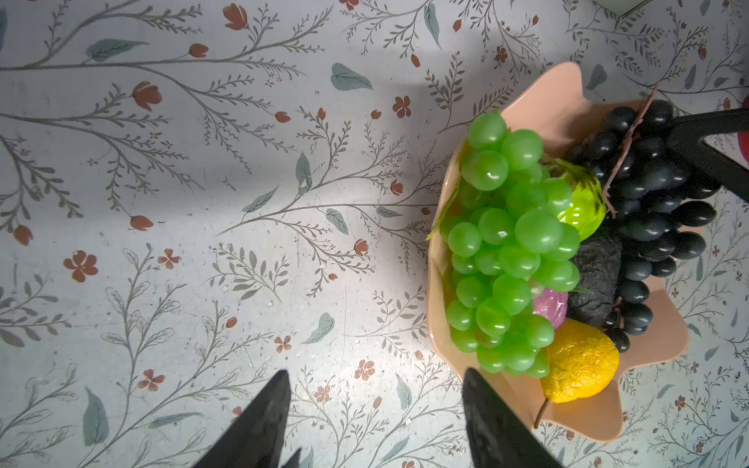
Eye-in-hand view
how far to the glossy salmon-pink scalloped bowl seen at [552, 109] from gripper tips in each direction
131 mm to the right, then 77 mm up, then 148 mm forward
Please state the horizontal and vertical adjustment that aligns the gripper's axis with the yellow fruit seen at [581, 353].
145 mm to the right, then 65 mm down
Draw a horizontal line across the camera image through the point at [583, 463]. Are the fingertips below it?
no
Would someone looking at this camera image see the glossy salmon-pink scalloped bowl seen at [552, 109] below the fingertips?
no
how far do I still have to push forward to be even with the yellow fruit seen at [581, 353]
66 mm
